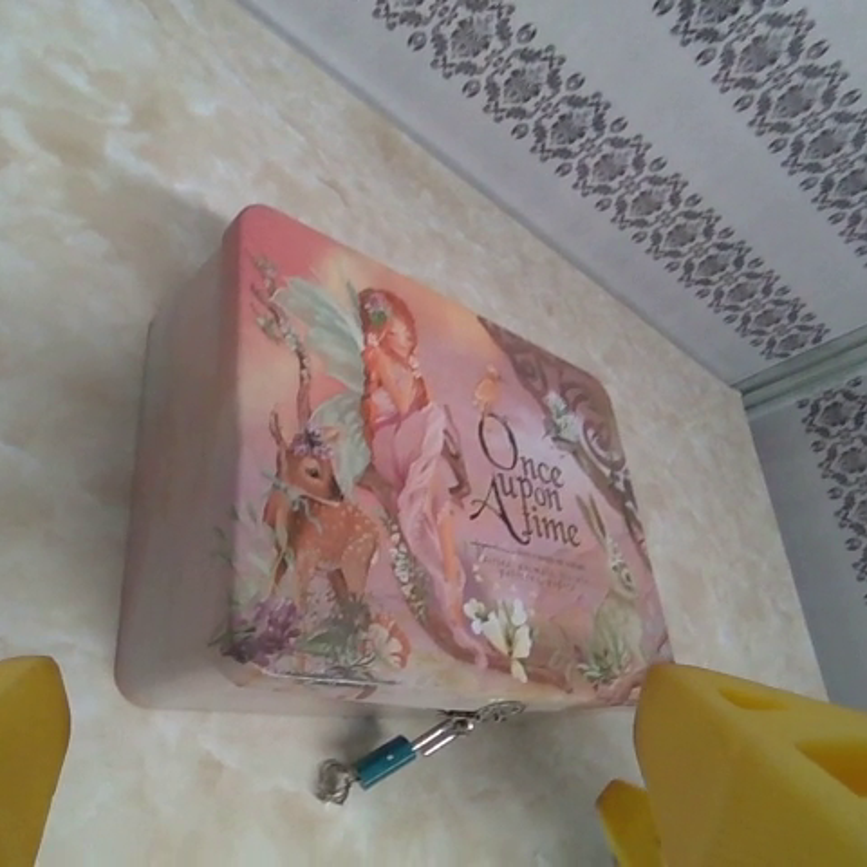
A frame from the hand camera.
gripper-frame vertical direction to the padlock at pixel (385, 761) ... down
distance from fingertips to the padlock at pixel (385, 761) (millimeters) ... 223
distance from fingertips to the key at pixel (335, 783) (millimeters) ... 227
